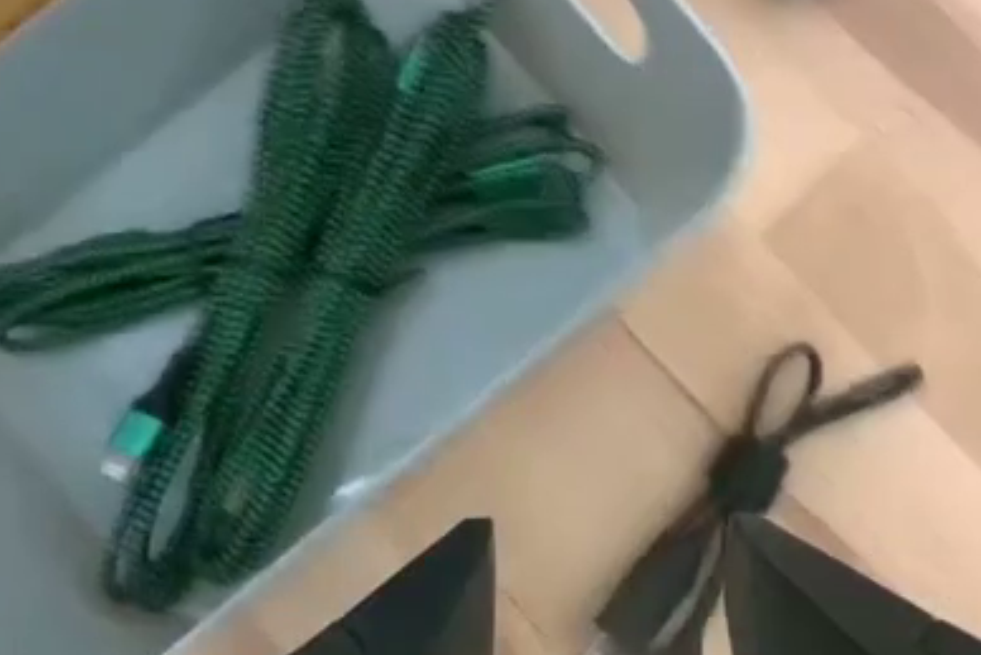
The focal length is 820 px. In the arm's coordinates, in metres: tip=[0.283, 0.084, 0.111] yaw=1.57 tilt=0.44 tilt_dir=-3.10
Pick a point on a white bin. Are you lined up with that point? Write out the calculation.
White bin: pixel (82, 140)
Going straight down, the gripper lands at: (584, 510)
Offset right in the picture ≈ -0.134 m
Offset up in the picture ≈ 0.098 m
Picture right, in the arm's axes = (cos(yaw), sin(yaw)) = (cos(1.57), sin(1.57)) = (0.001, 1.000)
Picture up, in the arm's axes = (-sin(yaw), cos(yaw)) = (-1.000, 0.001)
Move = offset right * picture right + offset up * picture up = -0.134 * (0.001, 1.000) + 0.098 * (-1.000, 0.001) = (-0.098, -0.134) m
Target = tip + move = (0.283, 0.084) + (-0.098, -0.134) = (0.185, -0.050) m
Length of the move = sqrt((-0.098)^2 + (-0.134)^2) = 0.166 m
Lined up (within 0.02 m)? 0.166 >= 0.02, so no
